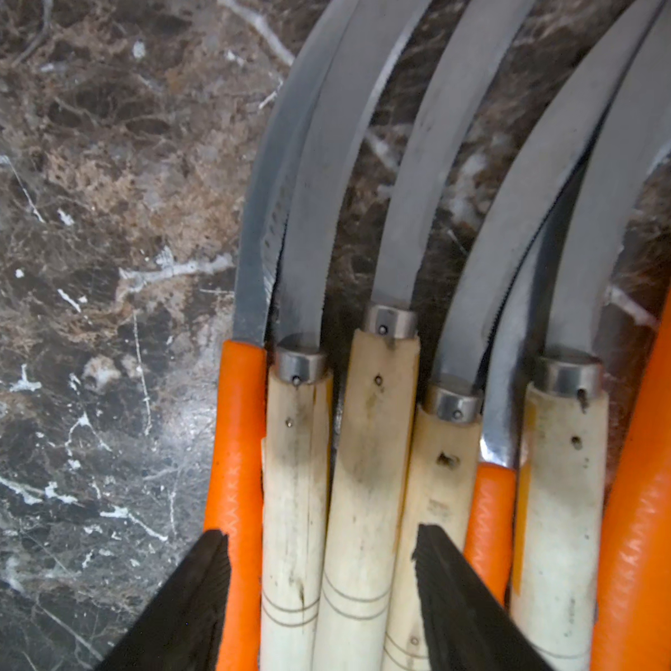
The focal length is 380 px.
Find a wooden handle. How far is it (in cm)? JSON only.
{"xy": [382, 376], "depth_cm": 10.7}
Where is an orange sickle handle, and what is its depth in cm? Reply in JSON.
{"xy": [490, 532], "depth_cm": 12.4}
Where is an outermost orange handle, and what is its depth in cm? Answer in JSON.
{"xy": [654, 499], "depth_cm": 11.0}
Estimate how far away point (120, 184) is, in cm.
12.5
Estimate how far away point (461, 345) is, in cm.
11.2
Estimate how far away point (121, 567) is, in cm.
16.9
